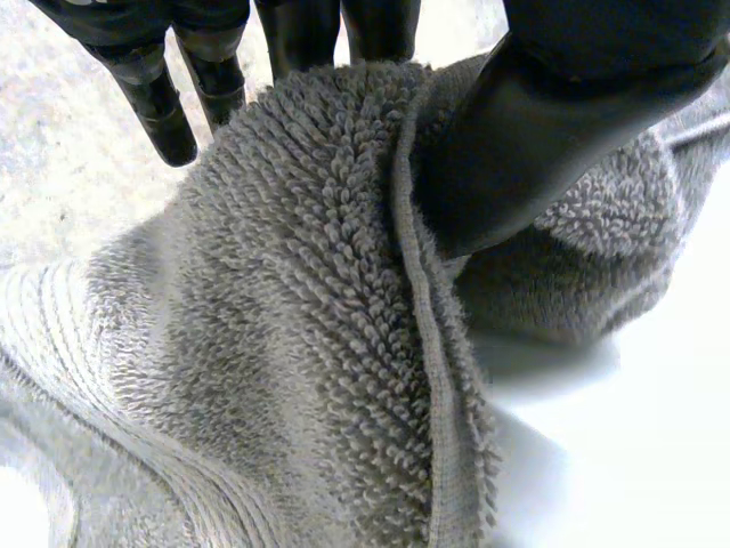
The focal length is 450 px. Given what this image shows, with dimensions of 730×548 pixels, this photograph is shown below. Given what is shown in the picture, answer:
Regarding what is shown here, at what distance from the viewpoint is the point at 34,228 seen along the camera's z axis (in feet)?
1.939

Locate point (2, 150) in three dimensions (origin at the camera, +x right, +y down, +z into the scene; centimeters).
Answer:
(-45.8, -16.1, 56.0)

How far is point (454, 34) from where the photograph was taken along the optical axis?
928mm

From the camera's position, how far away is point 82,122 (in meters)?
0.601

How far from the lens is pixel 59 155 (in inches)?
23.35

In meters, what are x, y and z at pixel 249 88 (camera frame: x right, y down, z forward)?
(-0.187, -0.303, 0.714)

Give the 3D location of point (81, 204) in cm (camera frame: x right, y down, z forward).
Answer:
(-39.5, -10.1, 61.6)

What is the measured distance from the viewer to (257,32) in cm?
70.8

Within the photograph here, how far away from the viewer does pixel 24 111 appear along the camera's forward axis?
56.5 cm

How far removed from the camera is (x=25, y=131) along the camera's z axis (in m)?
0.570

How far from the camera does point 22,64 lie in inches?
21.94

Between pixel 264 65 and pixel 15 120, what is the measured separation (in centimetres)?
35.3

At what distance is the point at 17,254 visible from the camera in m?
0.586
